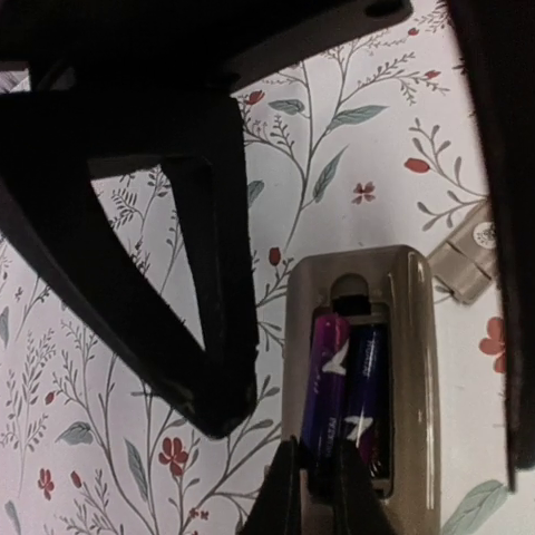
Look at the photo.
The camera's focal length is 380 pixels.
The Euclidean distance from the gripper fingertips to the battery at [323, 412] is 14 millimetres.
